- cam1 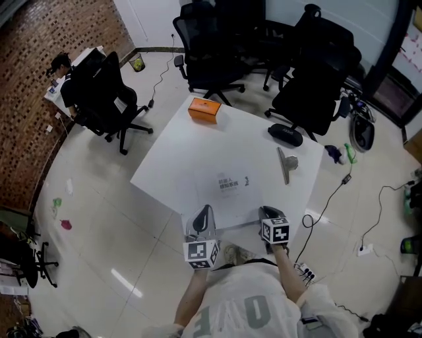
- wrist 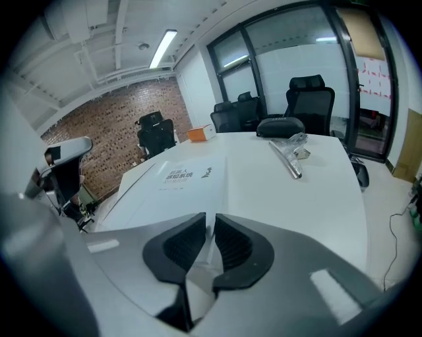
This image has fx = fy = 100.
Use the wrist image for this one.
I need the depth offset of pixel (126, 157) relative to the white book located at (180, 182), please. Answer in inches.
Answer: approximately 74.8 in
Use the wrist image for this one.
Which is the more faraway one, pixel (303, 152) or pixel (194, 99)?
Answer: pixel (194, 99)
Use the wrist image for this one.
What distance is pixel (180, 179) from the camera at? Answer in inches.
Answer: approximately 9.4 in
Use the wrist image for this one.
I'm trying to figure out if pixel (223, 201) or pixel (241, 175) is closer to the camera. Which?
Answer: pixel (223, 201)
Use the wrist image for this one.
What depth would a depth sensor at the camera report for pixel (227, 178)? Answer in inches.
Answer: approximately 7.9 in
